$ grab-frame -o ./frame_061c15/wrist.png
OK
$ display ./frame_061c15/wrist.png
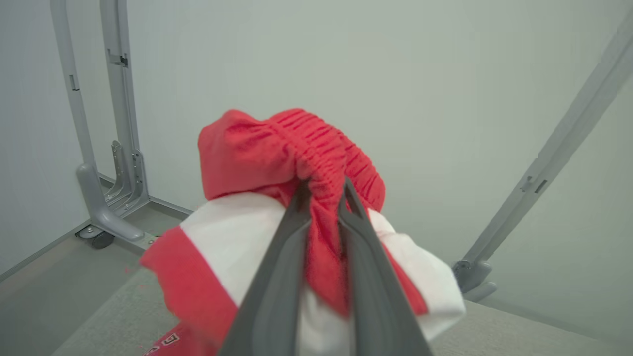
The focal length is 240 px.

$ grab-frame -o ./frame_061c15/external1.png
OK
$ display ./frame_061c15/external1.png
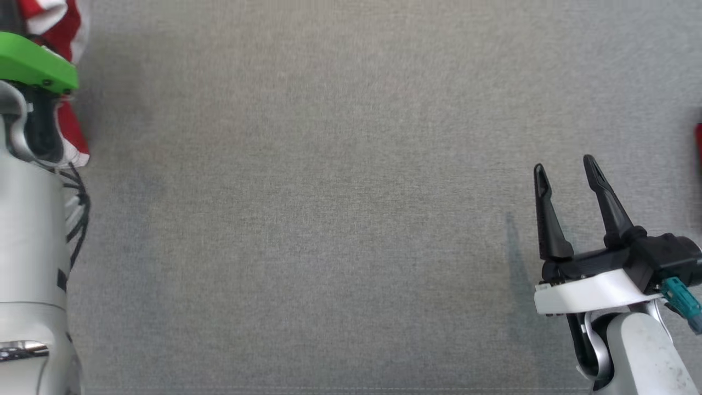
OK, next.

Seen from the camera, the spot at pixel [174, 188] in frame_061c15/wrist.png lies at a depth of 0.770 meters.
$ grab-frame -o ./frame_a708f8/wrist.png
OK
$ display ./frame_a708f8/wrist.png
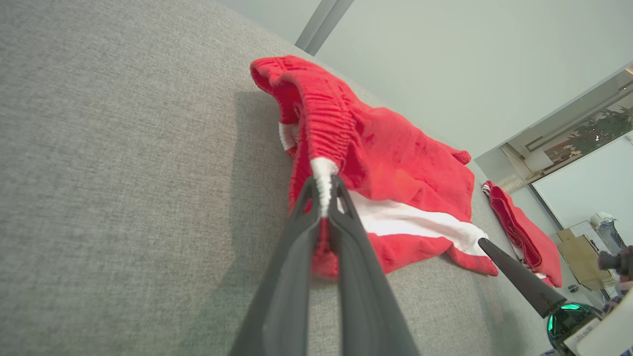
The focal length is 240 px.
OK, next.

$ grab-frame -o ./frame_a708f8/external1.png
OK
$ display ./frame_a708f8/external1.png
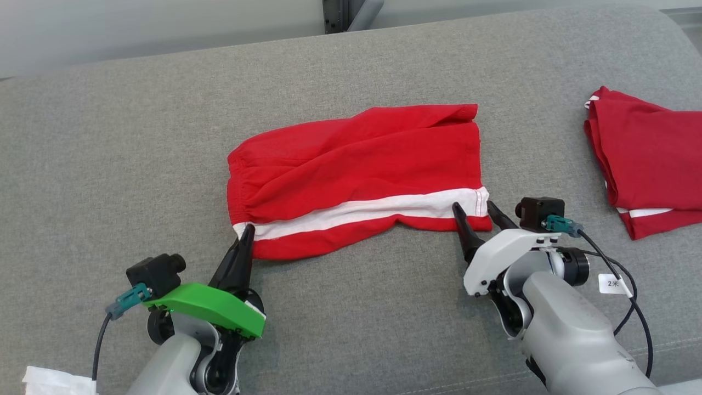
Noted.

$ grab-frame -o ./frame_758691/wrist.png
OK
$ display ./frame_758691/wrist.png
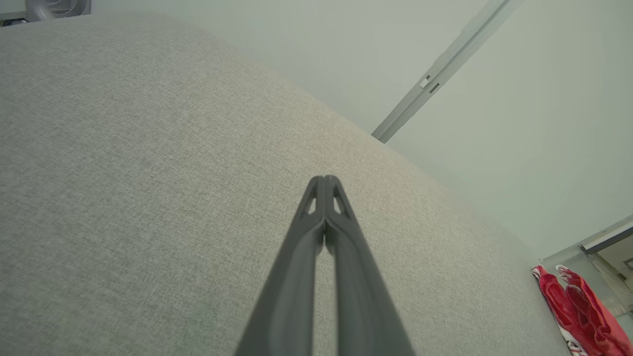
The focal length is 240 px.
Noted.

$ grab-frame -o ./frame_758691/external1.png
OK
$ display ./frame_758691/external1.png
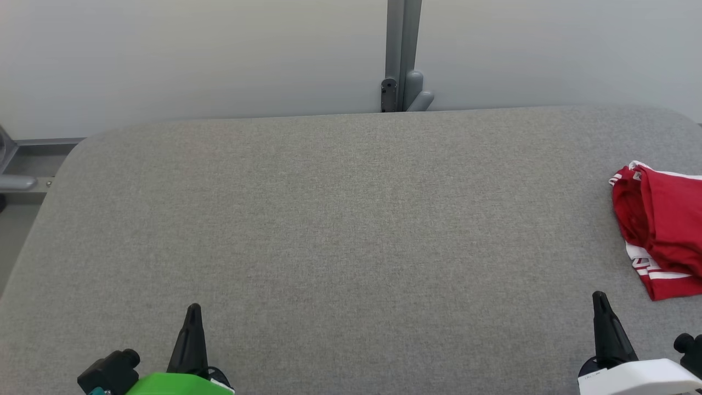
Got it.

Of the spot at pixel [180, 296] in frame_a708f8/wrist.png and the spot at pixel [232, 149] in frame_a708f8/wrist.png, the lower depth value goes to the spot at pixel [180, 296] in frame_a708f8/wrist.png.
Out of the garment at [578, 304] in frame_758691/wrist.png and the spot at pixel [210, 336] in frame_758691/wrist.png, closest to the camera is the spot at pixel [210, 336] in frame_758691/wrist.png.
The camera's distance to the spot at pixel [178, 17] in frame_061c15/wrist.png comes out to 0.532 meters.
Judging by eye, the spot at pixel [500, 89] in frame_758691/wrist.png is 0.696 meters from the camera.
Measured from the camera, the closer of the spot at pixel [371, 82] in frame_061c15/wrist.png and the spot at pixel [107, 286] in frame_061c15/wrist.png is the spot at pixel [371, 82] in frame_061c15/wrist.png.
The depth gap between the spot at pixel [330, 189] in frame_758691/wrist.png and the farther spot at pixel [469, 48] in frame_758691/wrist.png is 0.557 meters.
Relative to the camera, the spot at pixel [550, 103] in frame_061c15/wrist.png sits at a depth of 0.443 meters.
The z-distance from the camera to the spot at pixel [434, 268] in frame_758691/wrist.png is 0.296 meters.
